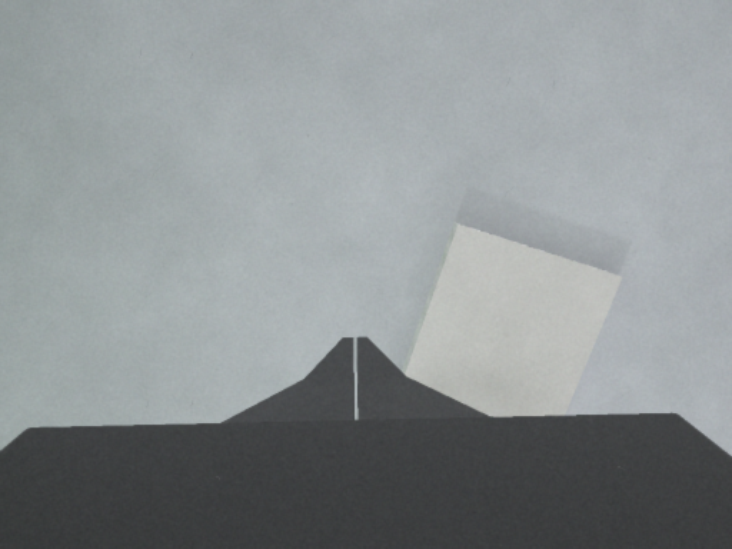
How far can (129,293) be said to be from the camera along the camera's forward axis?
25.8 cm

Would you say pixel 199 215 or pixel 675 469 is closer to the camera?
pixel 675 469

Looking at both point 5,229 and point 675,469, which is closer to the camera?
point 675,469

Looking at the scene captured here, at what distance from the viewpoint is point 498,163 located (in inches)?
10.16

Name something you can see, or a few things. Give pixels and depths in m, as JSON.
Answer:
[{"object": "tile", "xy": [508, 325], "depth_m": 0.267}]

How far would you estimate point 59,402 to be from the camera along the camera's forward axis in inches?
10.48

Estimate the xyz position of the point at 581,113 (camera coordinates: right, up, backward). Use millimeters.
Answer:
(99, 74, -256)

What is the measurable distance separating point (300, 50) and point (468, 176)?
9.3 cm

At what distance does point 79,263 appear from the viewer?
253 millimetres

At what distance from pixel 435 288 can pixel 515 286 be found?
0.038 m

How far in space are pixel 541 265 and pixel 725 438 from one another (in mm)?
149

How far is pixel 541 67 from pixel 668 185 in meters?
0.085

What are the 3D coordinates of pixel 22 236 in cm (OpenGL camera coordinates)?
(-15.4, 1.7, -24.9)

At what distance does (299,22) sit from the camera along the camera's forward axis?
0.238 m

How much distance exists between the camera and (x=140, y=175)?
24.7cm

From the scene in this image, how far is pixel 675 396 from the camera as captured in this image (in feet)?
0.955

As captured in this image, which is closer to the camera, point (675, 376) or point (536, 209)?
point (536, 209)

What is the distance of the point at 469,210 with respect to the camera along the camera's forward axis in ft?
0.859
